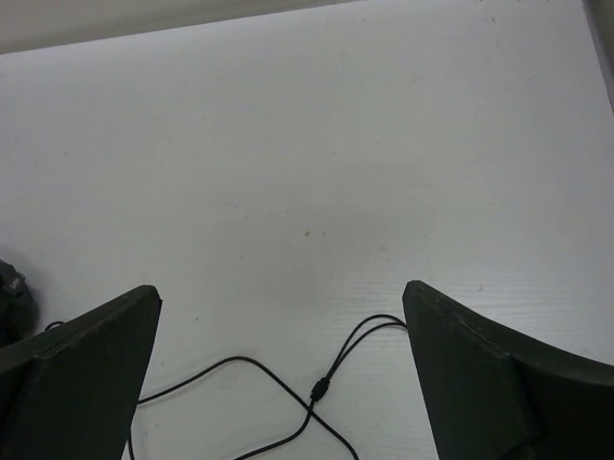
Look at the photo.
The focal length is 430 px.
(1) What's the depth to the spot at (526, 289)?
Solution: ~0.376 meters
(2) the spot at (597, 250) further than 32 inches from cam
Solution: no
